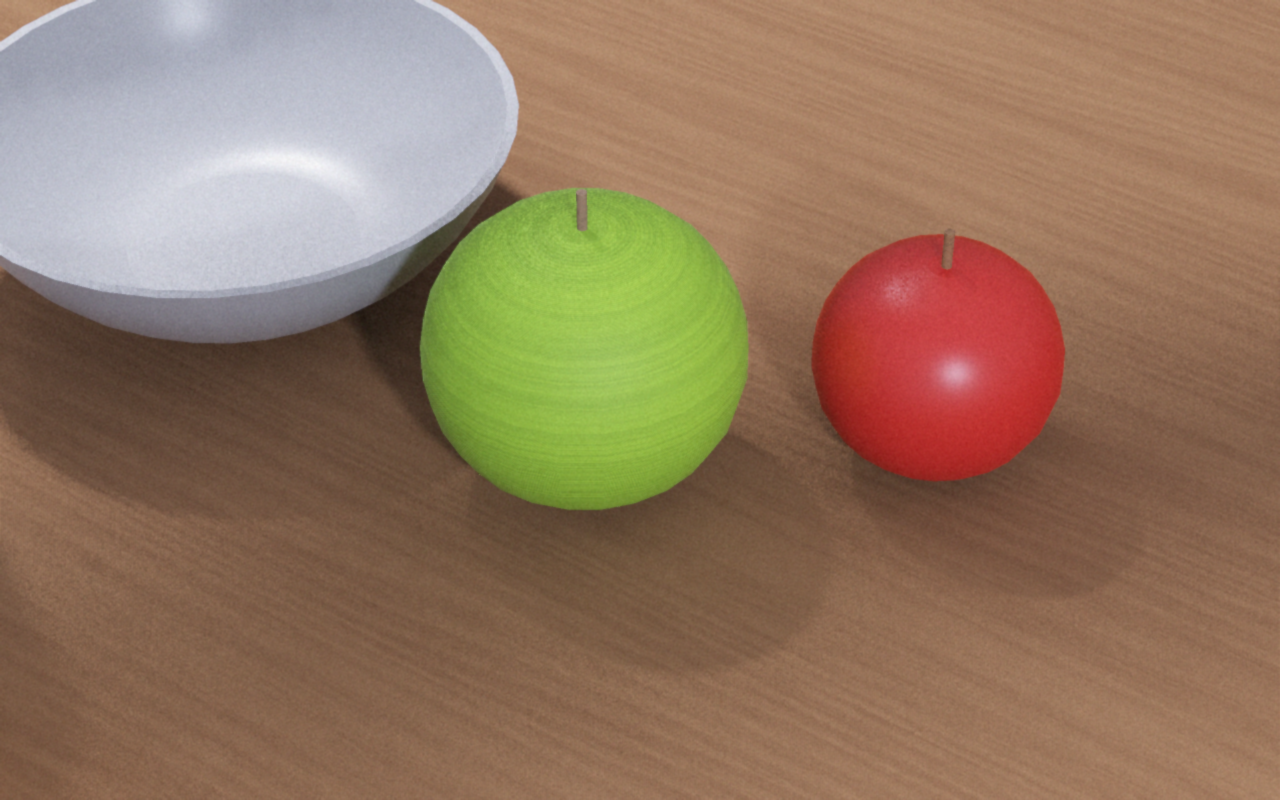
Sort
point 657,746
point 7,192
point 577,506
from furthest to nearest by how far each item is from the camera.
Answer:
1. point 7,192
2. point 577,506
3. point 657,746

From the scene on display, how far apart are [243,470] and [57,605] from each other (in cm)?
6.0

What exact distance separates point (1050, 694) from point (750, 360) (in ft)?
0.440

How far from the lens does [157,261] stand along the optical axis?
67.6cm

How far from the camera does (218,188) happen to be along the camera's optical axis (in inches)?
27.60

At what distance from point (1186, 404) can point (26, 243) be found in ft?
1.008

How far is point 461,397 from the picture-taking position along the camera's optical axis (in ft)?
1.874

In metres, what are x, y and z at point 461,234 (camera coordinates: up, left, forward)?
(0.046, 0.050, 0.691)

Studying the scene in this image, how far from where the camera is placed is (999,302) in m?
0.582

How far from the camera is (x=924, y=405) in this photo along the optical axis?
22.77 inches

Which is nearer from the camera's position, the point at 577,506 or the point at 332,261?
the point at 577,506

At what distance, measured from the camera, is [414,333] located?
0.658 m

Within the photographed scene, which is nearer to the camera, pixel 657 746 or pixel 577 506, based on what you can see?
pixel 657 746

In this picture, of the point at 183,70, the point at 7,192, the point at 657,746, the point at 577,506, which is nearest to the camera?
the point at 657,746

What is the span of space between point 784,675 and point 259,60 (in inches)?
10.39

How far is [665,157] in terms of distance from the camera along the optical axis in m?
0.719

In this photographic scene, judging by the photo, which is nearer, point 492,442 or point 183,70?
point 492,442

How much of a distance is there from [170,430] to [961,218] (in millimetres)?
228

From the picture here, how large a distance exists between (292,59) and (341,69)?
0.050 ft

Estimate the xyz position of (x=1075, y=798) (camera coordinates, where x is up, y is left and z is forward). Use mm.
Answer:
(-86, -94, 537)

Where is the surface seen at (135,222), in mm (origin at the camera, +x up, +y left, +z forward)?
(49, 140, 689)

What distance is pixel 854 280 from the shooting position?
1.952 ft

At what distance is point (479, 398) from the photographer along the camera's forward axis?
0.567m
